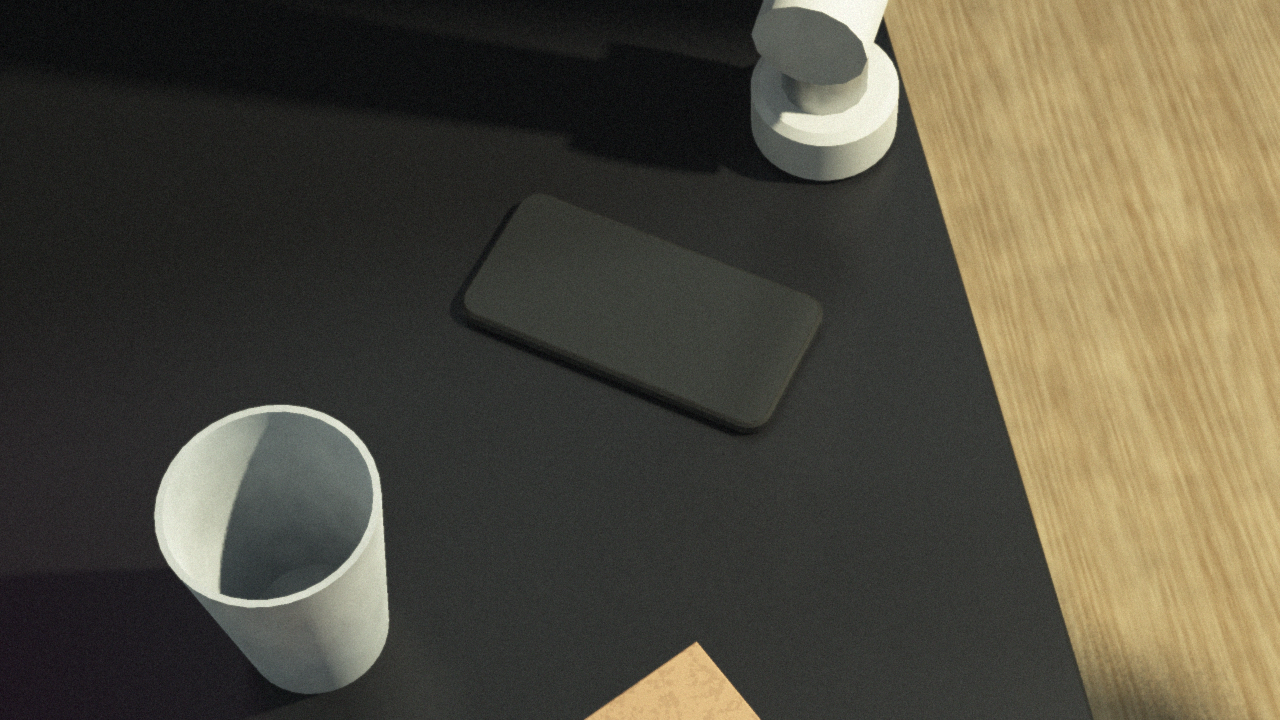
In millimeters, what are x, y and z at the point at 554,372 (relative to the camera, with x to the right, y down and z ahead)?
(-38, 6, 1062)

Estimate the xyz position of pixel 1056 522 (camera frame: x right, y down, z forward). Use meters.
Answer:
(0.318, 0.124, 1.819)

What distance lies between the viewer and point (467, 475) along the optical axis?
1038 mm

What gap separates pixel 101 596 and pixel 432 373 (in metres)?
0.173

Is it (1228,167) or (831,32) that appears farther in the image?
(1228,167)

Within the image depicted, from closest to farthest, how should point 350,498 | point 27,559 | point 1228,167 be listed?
point 350,498 < point 27,559 < point 1228,167

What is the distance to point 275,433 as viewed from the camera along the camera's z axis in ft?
3.084

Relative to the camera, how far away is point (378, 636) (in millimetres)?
980

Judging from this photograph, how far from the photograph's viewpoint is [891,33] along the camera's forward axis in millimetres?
2069

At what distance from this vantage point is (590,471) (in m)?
1.036

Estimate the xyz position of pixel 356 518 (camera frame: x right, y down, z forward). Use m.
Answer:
(-0.115, 0.064, 0.970)

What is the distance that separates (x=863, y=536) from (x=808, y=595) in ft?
0.119

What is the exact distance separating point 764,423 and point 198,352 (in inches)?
10.18

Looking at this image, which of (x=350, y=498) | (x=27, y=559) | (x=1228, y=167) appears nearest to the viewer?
(x=350, y=498)

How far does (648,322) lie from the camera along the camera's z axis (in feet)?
3.489

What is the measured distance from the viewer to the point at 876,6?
3.372ft

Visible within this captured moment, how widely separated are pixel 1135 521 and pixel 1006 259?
0.833 feet

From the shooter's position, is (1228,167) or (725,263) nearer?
(725,263)

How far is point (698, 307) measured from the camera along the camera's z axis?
1.066m

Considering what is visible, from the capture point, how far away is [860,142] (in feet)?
3.557

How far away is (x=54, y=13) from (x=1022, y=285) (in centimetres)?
96.4

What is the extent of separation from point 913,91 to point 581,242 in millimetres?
999
